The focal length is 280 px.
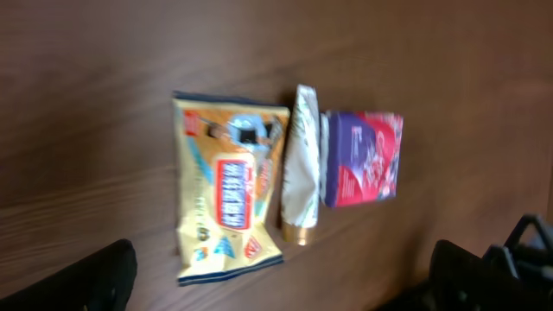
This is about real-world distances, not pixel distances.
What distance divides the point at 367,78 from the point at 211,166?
0.28m

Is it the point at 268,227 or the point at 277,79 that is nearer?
the point at 277,79

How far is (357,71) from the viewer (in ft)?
1.41

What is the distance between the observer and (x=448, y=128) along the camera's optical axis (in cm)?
53.9

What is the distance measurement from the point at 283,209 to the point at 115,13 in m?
0.31

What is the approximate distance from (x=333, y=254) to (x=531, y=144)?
0.60m

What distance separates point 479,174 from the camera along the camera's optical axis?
606 mm

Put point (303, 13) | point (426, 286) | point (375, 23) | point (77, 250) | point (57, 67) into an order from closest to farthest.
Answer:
1. point (57, 67)
2. point (77, 250)
3. point (303, 13)
4. point (375, 23)
5. point (426, 286)

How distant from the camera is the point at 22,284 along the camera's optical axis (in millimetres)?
297

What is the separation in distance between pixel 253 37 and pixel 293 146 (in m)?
0.15

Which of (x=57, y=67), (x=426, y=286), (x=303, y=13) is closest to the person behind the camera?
(x=57, y=67)

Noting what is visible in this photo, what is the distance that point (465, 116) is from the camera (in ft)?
1.82

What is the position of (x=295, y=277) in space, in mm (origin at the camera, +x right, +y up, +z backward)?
(27, -193, -445)

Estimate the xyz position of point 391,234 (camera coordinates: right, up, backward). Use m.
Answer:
(0.212, -0.146, -0.522)

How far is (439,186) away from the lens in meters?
0.56

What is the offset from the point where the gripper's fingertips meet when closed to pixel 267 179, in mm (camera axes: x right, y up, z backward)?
(-13, 5, -262)

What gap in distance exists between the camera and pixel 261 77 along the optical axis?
36.9 cm

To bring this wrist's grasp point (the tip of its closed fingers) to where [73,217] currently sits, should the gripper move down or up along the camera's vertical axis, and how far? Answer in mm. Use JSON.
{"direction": "down", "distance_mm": 34}

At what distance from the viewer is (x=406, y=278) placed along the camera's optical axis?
1.848 feet

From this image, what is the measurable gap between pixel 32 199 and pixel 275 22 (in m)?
0.34

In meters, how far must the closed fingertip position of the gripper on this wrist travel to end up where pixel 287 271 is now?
0.37

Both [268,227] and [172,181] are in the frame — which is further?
[268,227]

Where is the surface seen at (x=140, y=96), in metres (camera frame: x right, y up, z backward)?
(-0.155, 0.068, -0.314)

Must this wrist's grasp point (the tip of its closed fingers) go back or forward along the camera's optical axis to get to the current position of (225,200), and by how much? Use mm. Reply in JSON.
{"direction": "forward", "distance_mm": 242}

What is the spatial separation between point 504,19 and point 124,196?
2.439 feet

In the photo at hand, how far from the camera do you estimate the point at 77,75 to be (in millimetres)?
287
